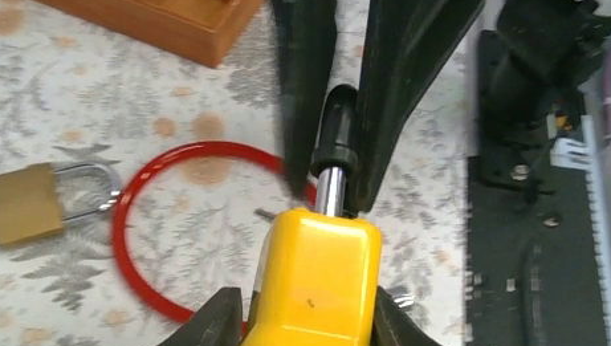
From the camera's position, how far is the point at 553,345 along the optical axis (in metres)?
0.439

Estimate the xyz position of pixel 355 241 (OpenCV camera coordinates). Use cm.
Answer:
(1.0, 1.4, 11.3)

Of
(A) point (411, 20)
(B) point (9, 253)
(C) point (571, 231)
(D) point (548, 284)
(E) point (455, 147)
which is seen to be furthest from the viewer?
(E) point (455, 147)

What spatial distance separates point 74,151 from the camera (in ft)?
1.638

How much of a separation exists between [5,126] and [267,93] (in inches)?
9.29

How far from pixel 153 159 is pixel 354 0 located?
291 millimetres

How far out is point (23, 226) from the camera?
43.9cm

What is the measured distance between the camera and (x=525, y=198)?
51.4 centimetres

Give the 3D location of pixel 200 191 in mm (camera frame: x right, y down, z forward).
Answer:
(-89, 17, 490)

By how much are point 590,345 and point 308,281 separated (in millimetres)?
421

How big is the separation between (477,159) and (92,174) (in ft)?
1.139

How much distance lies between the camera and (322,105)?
0.480 ft

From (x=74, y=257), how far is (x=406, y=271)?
26.6cm

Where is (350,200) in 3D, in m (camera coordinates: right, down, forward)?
(0.011, 0.007, 0.136)

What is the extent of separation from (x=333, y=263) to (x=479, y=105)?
49.7 centimetres

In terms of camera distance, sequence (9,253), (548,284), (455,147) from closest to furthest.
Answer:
(9,253) < (548,284) < (455,147)

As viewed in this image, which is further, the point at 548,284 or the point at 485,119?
the point at 485,119

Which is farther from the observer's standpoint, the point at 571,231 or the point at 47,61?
the point at 47,61

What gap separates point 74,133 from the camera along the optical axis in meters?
0.510

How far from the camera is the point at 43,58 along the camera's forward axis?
0.554 m

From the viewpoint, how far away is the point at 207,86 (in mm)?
556

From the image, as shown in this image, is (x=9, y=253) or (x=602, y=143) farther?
(x=602, y=143)

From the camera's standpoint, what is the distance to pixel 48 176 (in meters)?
0.465
